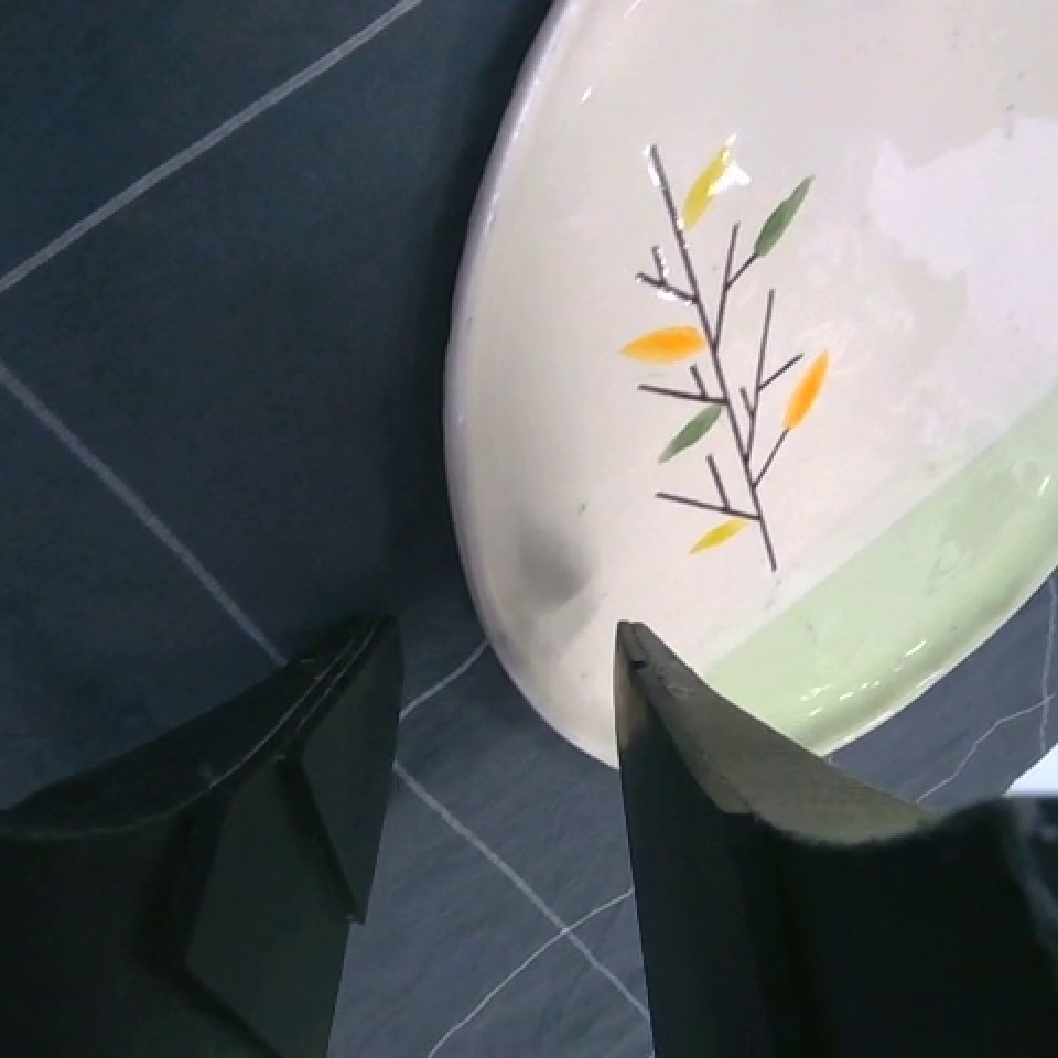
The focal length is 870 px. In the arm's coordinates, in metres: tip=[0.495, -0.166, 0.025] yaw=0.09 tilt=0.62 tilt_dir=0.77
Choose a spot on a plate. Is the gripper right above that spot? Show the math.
Plate: at (836, 292)
Going straight down, the gripper lands at: (498, 625)
Gap right in the image ≈ 0.072 m
Gap up in the image ≈ 0.049 m
Image right, in the arm's axes = (cos(yaw), sin(yaw)) = (cos(0.09), sin(0.09)) = (0.996, 0.090)
Image up, in the arm's axes = (-sin(yaw), cos(yaw)) = (-0.090, 0.996)
Move = gap right × image right + gap up × image up = 0.072 × (0.996, 0.090) + 0.049 × (-0.090, 0.996) = (0.067, 0.055) m
Goal = tip + move = (0.495, -0.166) + (0.067, 0.055) = (0.562, -0.111) m
Length of the move = √(0.067² + 0.055²) = 0.087 m
Lined up (within 0.02 m)? 0.087 ≥ 0.02, so no
